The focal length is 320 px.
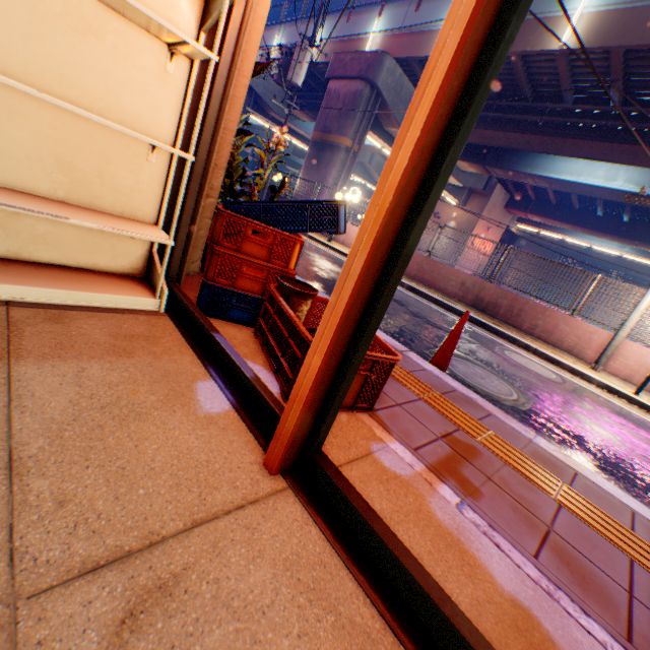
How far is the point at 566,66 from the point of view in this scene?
12.6m

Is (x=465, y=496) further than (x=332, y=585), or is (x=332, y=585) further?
(x=465, y=496)

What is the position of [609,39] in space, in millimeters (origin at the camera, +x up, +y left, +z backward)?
(9450, -9416, -10742)

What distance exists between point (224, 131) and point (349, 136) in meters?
17.5

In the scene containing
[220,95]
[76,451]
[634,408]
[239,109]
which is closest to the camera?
[76,451]

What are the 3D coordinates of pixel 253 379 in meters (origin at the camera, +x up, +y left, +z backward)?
(-0.27, 0.36, -1.63)

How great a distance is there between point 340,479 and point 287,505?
0.70 feet

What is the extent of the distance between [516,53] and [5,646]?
18.4 metres

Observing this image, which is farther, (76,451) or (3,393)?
(3,393)

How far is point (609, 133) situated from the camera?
13289mm

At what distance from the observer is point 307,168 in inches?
781

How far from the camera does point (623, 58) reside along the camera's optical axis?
1122 centimetres

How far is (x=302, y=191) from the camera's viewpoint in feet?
65.8

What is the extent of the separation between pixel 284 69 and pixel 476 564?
818 inches

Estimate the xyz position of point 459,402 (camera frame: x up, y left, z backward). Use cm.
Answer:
(-67, -115, -279)

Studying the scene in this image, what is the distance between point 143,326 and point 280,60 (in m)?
18.3

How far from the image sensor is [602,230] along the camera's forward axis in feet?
85.6

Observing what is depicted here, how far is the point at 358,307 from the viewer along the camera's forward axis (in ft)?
3.68

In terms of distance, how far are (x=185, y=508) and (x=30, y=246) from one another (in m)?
1.91

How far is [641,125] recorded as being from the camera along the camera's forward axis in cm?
1238

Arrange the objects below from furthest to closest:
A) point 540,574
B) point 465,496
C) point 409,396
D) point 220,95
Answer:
1. point 409,396
2. point 220,95
3. point 465,496
4. point 540,574

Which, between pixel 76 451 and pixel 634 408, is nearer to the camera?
pixel 76 451

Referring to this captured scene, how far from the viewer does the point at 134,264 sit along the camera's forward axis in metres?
2.35
